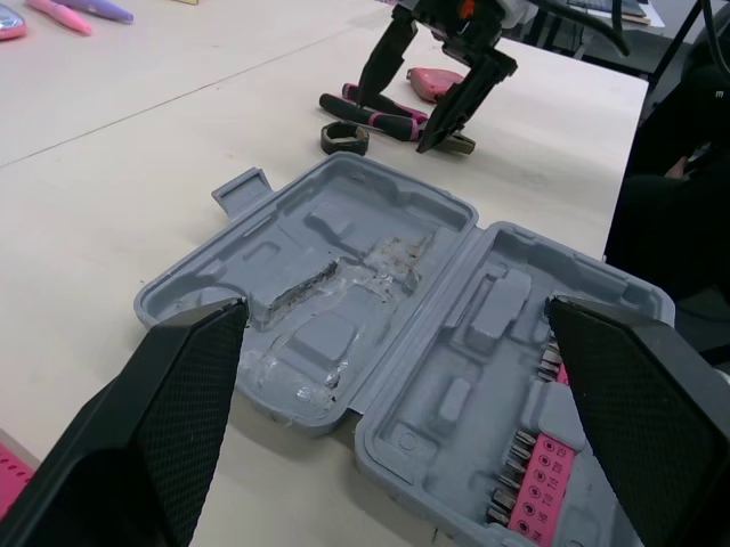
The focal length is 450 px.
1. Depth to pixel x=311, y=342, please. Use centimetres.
Approximately 23.6 cm
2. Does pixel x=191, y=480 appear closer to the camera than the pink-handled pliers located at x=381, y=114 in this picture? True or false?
True
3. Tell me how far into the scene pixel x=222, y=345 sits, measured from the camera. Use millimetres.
Approximately 88 mm
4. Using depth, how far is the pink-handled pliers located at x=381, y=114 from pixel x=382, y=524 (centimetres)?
Approximately 35.2 cm
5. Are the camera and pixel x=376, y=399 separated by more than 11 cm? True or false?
True
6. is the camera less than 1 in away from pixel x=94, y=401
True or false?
False
